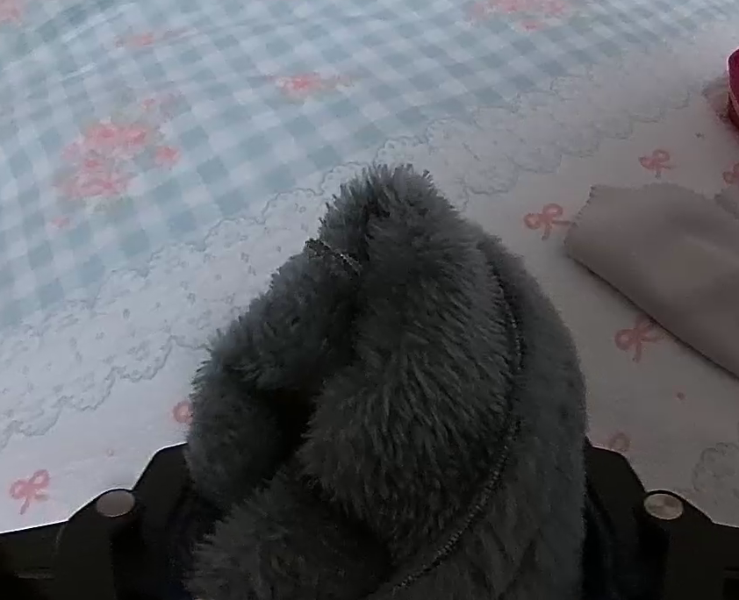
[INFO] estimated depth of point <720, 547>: 2.5 inches
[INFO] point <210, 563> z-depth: 3.0 inches
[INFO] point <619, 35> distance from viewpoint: 9.3 inches
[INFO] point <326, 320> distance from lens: 3.3 inches
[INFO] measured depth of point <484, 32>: 9.1 inches
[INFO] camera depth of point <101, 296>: 6.3 inches
